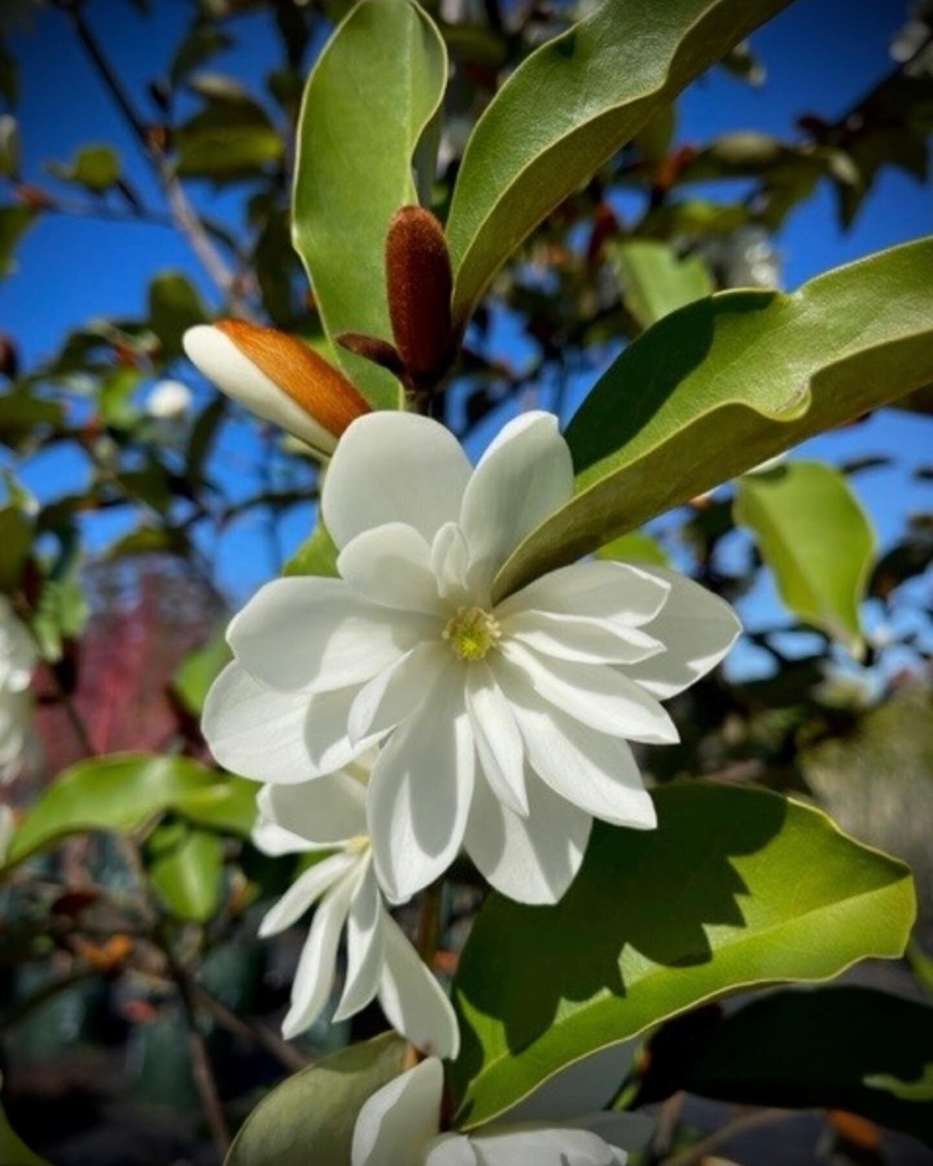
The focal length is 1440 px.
<question>Find out if the white magnolia flower at pixel (460, 660) is farther than 120 millimeters from the camera</question>
<answer>Yes.</answer>
<question>How far does the yellow-green young leaf at pixel (666, 933) lie from the point of view of this shot, in millimeters?</question>
<answer>223 millimeters.</answer>
<question>Could you estimate how far the brown bud scale at pixel (419, 293) is from the camera, in millimeters?</question>
<answer>220 millimeters.</answer>
